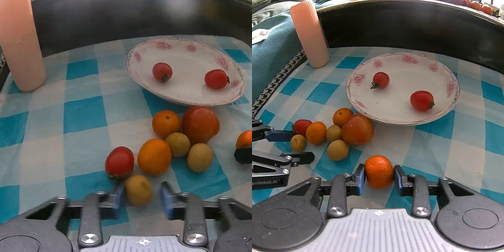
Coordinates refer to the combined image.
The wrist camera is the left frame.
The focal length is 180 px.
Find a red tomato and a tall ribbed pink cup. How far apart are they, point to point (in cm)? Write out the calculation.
Red tomato: at (119, 161), depth: about 15.9 cm
Tall ribbed pink cup: at (16, 37), depth: about 16.2 cm
Offset across the image: about 21.7 cm
Depth offset = 16.2 - 15.9 = 0.3 cm
Total distance = sqrt(offset across the image^2 + depth offset^2) = sqrt(21.7^2 + 0.3^2) = 21.7 cm
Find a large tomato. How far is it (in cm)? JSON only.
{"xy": [200, 124], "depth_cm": 17.9}
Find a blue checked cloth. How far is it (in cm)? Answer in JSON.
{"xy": [84, 111], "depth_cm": 22.2}
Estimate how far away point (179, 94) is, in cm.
23.6
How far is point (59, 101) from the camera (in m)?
0.232
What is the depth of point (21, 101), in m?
0.228
